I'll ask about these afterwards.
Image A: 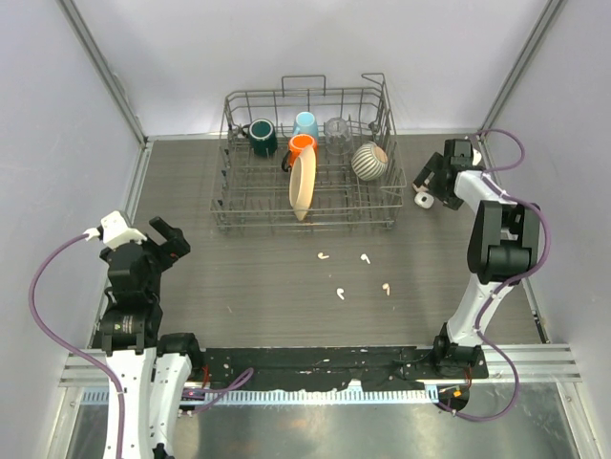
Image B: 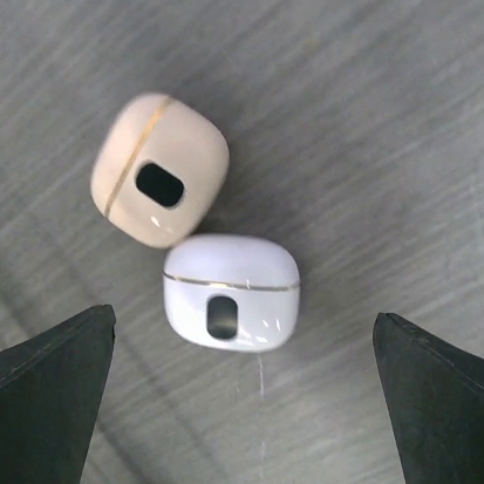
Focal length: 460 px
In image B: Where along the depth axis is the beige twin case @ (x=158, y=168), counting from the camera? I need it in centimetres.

16.3

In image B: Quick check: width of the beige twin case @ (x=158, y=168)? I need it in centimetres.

4.4

